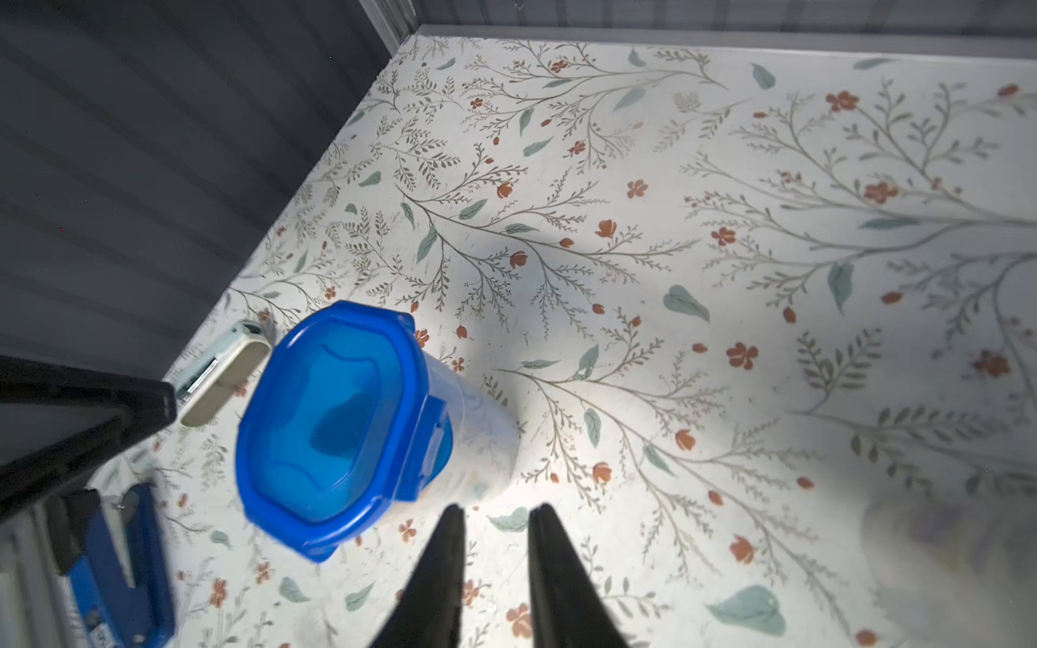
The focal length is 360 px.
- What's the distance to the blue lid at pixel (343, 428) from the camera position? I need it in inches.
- 5.4 inches, roughly.
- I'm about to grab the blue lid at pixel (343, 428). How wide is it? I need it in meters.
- 0.083 meters wide.
